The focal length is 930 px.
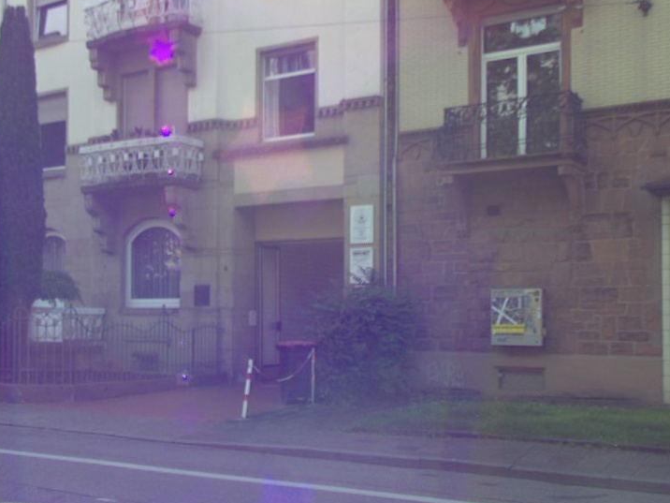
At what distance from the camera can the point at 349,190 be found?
19.5 metres

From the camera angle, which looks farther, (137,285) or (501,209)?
(137,285)

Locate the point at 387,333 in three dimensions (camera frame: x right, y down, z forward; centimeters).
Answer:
(90, 147, 1738)

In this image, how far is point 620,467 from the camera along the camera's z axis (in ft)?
34.7

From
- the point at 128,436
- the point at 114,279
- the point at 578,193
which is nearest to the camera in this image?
the point at 128,436

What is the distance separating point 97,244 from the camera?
22.5 metres

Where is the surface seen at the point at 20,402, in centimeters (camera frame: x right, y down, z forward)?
(-551, 257, 1568)

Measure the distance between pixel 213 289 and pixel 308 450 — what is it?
9.72 m

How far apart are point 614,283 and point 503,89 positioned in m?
8.24

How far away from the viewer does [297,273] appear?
23347mm

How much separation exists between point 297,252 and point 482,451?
1251cm

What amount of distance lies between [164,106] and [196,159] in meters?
1.81

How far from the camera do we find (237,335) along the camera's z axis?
20.7 meters

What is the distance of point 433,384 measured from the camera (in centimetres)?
1862

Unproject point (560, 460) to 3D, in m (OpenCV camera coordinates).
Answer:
(2.45, 2.28, 10.98)

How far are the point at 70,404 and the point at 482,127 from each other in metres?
9.34

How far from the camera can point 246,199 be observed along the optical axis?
2064 centimetres

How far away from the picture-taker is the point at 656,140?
17211mm

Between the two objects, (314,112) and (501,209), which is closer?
(501,209)

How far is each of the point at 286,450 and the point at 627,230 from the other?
8.38 m

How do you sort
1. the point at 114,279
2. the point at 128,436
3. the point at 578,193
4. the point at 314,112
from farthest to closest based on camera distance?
1. the point at 114,279
2. the point at 314,112
3. the point at 578,193
4. the point at 128,436

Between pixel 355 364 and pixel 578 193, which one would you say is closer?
pixel 355 364

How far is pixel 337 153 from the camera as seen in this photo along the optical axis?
19739 mm
